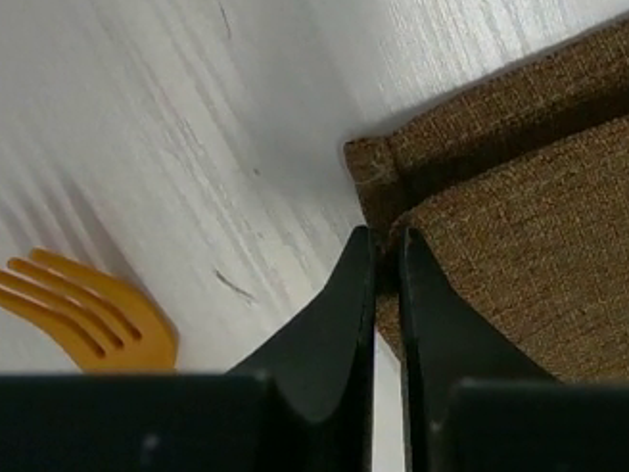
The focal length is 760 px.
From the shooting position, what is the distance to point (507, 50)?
0.146 m

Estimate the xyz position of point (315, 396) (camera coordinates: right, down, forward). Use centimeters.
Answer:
(0.0, 1.6, 7.6)

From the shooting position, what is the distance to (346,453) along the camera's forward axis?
0.186ft

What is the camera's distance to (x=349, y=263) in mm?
128

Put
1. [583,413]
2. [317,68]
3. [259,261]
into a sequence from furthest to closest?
[259,261]
[317,68]
[583,413]

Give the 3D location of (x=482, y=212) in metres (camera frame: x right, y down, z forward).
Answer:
(0.036, -0.005, 0.160)

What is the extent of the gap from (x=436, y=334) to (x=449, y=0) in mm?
75

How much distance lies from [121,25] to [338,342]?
84mm

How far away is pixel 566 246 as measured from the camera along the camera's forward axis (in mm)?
164

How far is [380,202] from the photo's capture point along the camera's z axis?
0.161m

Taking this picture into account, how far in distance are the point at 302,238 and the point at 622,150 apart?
0.235 ft

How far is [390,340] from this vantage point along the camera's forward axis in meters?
0.174

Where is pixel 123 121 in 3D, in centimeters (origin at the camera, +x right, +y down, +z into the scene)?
(-3.8, -2.3, 15.5)

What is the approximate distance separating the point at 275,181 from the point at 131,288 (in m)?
0.041

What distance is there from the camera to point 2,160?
15.9 centimetres

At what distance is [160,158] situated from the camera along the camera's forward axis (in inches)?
6.25

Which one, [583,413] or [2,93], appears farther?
[2,93]

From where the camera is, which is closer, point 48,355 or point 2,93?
point 2,93

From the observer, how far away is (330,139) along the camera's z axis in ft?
0.513

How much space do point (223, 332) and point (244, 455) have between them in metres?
0.144

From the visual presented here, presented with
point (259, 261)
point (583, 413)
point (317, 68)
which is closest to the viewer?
point (583, 413)

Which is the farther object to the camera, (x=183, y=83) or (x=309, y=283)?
(x=309, y=283)

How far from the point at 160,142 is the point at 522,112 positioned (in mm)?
75
